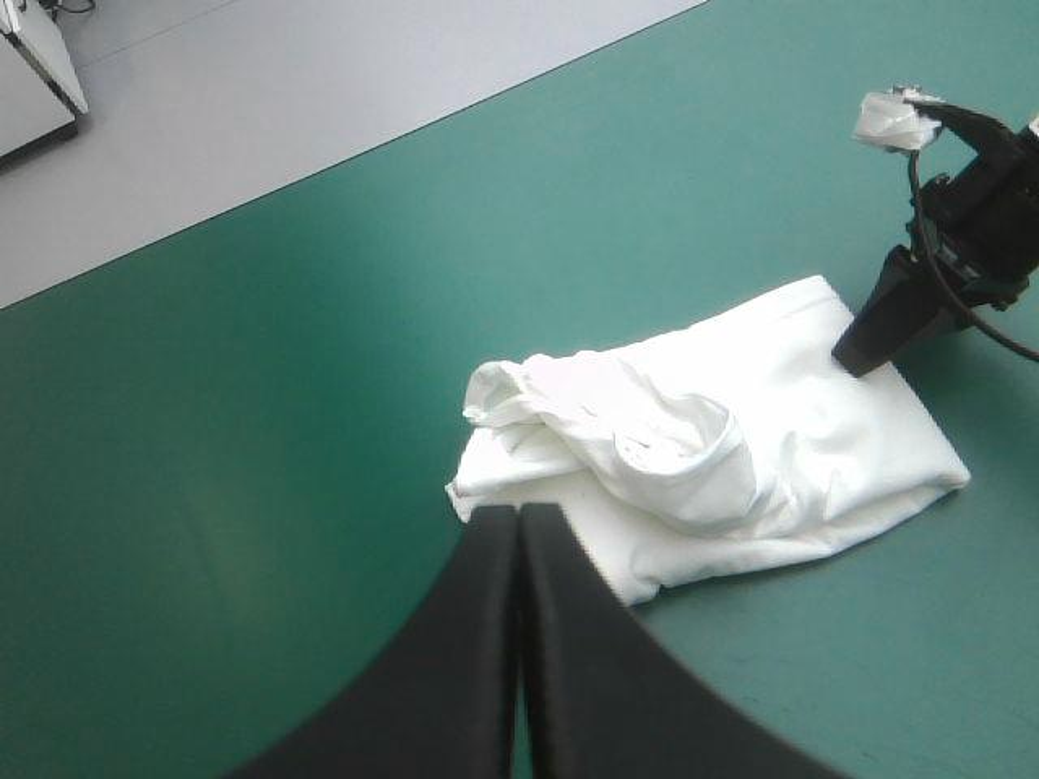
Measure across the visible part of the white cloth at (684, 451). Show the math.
Physical span: about 28.3 cm
Edges: (457, 512), (911, 392)
Span in the image = sqrt((911 - 457)^2 + (512 - 392)^2) = 470 px
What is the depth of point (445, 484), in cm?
51.4
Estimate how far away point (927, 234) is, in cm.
42.1
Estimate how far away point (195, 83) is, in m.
2.061
